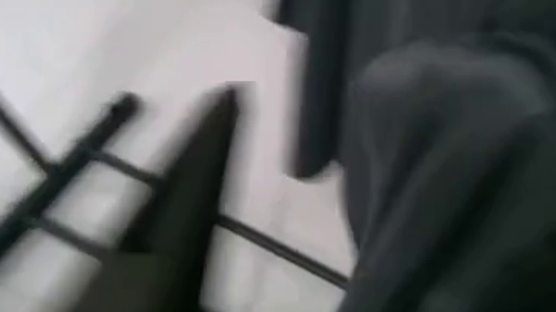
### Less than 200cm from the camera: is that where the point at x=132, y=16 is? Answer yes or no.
yes

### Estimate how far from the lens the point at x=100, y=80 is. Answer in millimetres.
Approximately 1025mm.

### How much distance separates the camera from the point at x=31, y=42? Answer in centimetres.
Maybe 107.9cm.

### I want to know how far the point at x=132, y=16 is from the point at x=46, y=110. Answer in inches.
Close to 10.8in.

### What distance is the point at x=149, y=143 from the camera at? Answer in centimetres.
Depth: 95.1cm.

